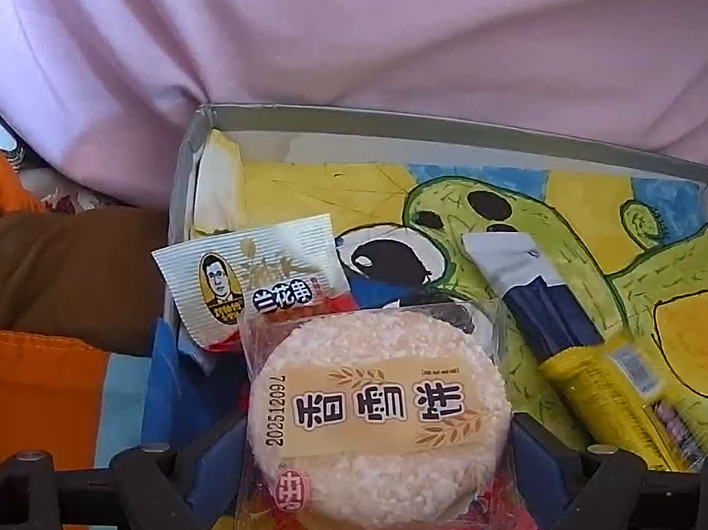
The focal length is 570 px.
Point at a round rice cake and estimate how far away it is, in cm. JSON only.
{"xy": [374, 492], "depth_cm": 12.5}
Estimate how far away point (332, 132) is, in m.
0.281
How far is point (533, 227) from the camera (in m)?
0.298
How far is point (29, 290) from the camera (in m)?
0.190
